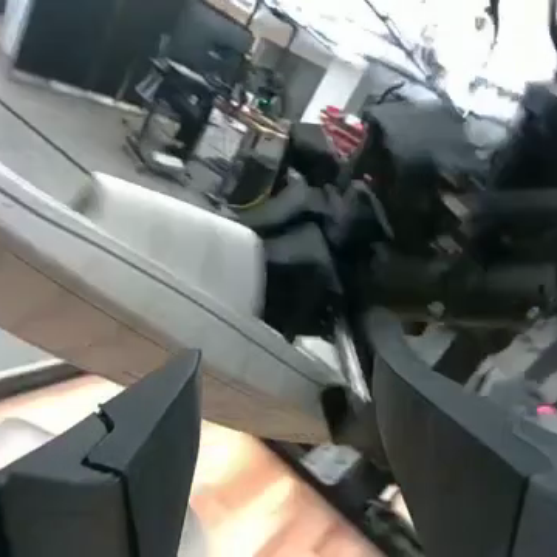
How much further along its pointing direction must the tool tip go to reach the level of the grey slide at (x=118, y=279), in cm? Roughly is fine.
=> 5cm
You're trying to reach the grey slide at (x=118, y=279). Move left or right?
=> Left
